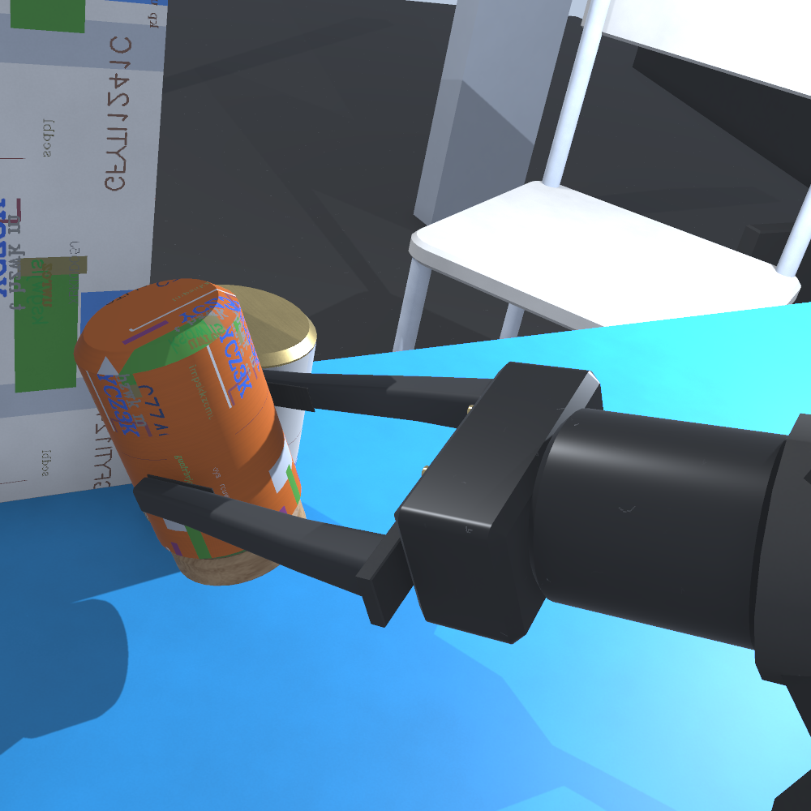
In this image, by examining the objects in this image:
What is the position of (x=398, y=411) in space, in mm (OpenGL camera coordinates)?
(-3, -2, -394)

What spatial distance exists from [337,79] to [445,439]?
3324 mm

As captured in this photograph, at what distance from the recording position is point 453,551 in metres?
0.298

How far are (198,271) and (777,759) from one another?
1.846 m

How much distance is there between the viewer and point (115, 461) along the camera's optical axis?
0.504m

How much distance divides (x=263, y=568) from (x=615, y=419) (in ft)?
0.564

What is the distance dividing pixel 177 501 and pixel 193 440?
2.3 centimetres

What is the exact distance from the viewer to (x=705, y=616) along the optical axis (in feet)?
0.922

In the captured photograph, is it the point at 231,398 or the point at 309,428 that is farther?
the point at 309,428

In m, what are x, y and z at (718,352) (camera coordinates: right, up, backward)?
(0.247, 0.042, -0.794)

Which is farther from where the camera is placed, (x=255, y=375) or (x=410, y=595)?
(x=410, y=595)

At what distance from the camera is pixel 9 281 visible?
1.402 feet

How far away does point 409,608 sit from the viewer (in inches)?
18.81

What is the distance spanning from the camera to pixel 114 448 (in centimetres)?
50.0

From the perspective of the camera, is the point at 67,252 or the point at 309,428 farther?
the point at 309,428

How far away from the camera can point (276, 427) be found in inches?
15.79

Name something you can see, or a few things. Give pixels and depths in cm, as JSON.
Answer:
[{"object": "jar", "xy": [190, 411], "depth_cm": 36.3}]

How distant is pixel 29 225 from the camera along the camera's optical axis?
0.418m
